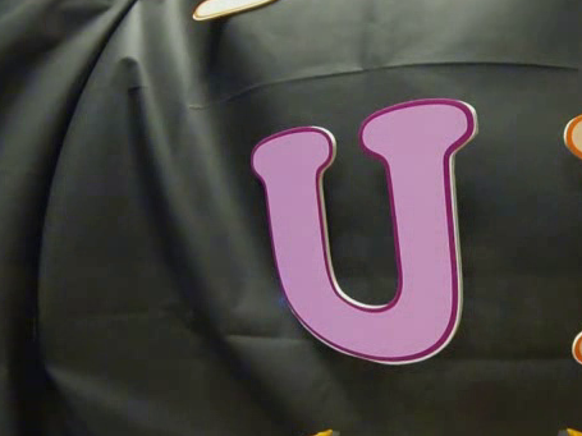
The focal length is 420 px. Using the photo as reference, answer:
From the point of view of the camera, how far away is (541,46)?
380 millimetres

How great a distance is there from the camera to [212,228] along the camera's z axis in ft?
1.862

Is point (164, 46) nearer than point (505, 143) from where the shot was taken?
No

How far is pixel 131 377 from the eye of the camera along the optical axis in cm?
53.7

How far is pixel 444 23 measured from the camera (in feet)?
1.478

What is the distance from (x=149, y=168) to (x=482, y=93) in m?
0.493

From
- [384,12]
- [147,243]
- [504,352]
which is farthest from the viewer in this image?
[147,243]

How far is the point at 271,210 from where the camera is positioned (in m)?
0.515

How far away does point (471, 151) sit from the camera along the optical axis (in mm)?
395

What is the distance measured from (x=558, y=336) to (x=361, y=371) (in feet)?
0.767

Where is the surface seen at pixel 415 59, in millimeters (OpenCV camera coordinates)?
(135, -225, 456)

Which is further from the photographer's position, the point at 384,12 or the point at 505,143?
the point at 384,12

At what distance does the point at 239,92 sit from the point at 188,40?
0.218 meters

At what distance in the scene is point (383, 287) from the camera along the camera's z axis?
1.429ft

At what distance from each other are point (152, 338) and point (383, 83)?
0.494 meters

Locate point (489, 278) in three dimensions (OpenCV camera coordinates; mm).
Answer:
(199, 69, 375)

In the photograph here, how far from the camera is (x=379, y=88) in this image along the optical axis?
47.0 cm

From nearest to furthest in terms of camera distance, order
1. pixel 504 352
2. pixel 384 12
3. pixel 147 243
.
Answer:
pixel 504 352
pixel 384 12
pixel 147 243

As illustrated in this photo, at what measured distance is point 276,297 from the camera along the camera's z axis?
51.3 centimetres

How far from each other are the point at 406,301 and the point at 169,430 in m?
0.430

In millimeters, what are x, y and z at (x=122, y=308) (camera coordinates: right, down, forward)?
(-260, 135, 558)

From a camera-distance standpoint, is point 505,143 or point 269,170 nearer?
point 505,143

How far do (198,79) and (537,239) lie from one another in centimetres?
57.1
